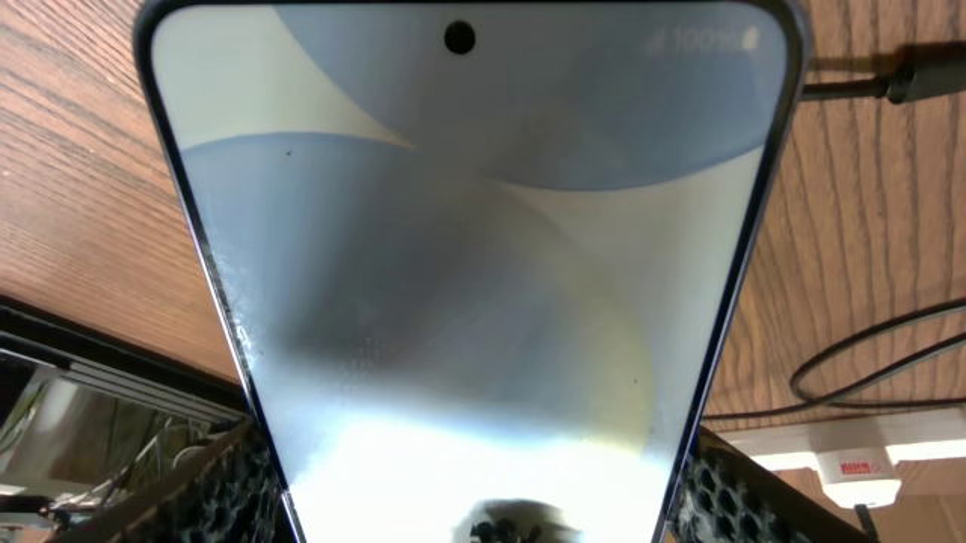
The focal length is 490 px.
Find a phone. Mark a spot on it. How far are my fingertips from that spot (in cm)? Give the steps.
Where the fingertips would meet: pixel (479, 445), depth ≈ 9.5 cm
Phone: pixel (471, 171), depth ≈ 6.1 cm
Ahead = object depth - fingertip depth = 6.1 - 9.5 = -3.4 cm
Right of the fingertips ≈ -0.1 cm
Down from the fingertips ≈ -4.6 cm
Distance = √(ahead² + right² + down²) = √((-3.4)² + (-0.1)² + (-4.6)²) = 5.7 cm
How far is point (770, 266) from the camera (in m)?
0.22
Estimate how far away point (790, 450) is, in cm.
40.7
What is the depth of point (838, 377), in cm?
32.7
